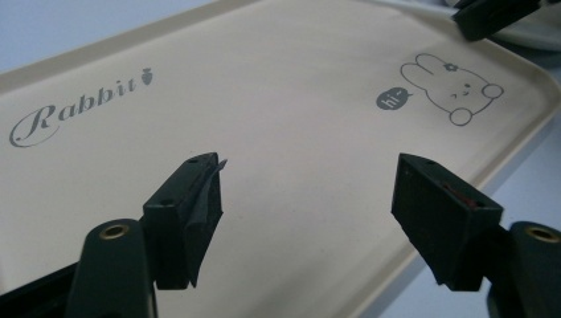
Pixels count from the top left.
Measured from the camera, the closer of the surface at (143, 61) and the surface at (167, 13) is the surface at (143, 61).
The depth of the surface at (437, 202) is 7.8 cm.
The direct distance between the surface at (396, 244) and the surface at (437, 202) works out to 9.0 cm.
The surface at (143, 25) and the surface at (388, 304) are 27.5 cm apart.
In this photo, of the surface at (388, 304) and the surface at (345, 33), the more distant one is the surface at (345, 33).
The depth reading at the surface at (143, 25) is 24.7 cm.
